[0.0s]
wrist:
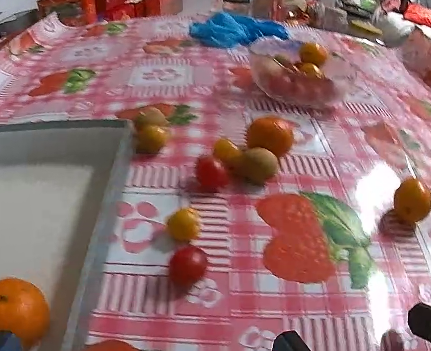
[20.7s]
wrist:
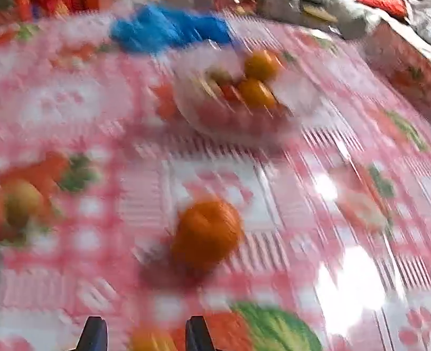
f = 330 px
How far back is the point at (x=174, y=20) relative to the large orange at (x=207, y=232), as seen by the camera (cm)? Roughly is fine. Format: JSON {"answer_cm": 27}
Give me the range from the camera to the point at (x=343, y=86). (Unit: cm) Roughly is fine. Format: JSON {"answer_cm": 42}
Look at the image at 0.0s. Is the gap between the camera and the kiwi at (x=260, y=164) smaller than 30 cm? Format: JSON {"answer": true}
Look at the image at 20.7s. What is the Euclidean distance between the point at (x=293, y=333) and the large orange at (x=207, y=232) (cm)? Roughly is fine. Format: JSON {"answer_cm": 7}
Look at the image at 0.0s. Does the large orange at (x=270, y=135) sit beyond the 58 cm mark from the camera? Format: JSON {"answer": false}
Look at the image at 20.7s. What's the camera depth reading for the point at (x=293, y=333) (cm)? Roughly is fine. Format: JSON {"answer_cm": 16}
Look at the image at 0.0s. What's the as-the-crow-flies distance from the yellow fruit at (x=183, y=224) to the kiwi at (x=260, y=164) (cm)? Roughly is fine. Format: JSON {"answer_cm": 8}
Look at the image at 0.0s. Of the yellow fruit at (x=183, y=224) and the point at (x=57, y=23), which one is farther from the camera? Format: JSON {"answer": "point at (x=57, y=23)"}
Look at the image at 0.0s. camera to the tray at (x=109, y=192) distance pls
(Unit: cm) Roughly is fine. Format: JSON {"answer_cm": 19}
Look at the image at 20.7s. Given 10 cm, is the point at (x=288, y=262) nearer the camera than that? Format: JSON {"answer": false}
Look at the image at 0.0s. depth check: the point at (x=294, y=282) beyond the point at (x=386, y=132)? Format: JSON {"answer": false}
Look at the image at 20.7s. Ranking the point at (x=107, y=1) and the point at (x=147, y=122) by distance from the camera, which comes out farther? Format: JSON {"answer": "point at (x=107, y=1)"}
